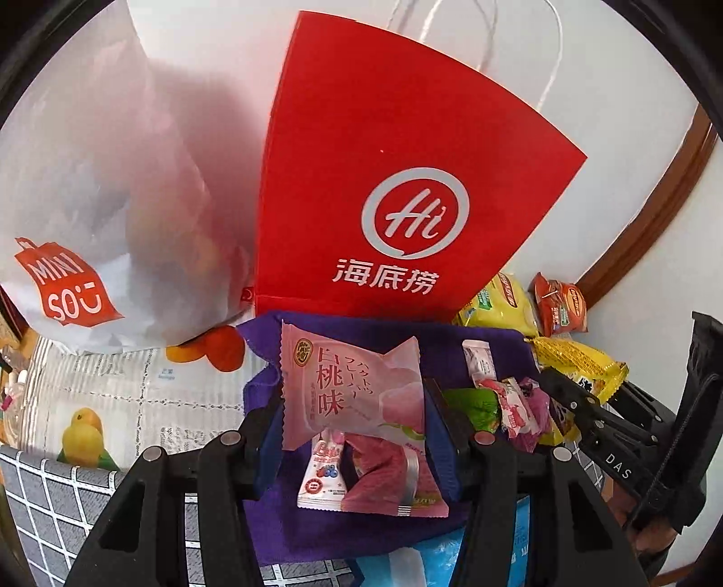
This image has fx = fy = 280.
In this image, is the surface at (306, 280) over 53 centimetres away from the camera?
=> Nope.
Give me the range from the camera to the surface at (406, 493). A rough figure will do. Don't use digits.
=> Seventeen centimetres.
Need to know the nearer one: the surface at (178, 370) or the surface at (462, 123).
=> The surface at (462, 123).
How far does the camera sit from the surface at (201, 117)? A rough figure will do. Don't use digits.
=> Seventeen centimetres.
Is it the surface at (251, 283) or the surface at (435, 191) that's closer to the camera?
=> The surface at (435, 191).
